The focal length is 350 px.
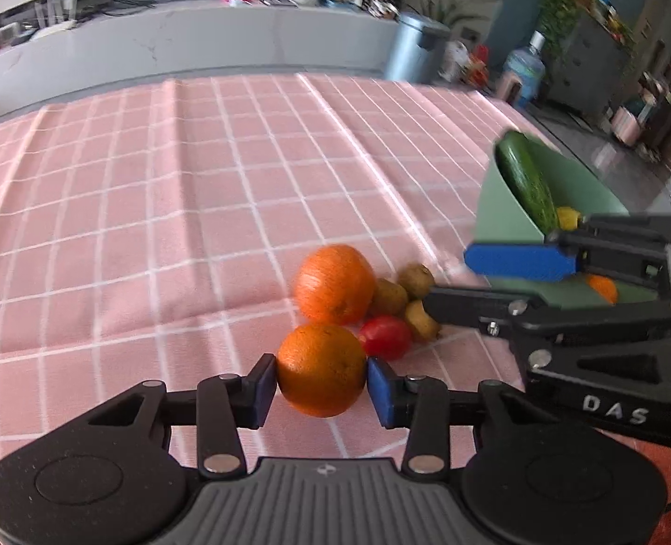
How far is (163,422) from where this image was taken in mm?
78

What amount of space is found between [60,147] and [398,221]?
0.33m

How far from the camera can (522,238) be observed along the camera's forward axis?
0.19 meters

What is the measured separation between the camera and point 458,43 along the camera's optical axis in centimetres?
169.0

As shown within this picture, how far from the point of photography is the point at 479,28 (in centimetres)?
181.9

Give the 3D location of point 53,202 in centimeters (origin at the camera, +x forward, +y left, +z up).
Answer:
(20.6, 22.2, 5.7)

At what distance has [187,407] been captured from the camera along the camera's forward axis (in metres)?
0.09

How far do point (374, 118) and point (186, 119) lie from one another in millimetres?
209

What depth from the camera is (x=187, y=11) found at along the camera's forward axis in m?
1.02

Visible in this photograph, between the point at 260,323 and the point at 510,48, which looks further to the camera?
the point at 510,48

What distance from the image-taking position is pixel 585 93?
222.3 centimetres

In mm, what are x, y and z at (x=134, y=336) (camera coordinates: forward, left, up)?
(167, 110, -34)

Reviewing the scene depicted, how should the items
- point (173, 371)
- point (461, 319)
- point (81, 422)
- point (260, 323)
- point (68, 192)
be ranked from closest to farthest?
point (81, 422) < point (461, 319) < point (173, 371) < point (260, 323) < point (68, 192)

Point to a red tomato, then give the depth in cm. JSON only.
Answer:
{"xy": [387, 337], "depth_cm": 18.1}

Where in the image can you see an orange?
[603, 288]

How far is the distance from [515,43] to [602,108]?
4.830 ft

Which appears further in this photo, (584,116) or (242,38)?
(584,116)

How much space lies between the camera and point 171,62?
116.8 centimetres

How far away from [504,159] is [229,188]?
206mm
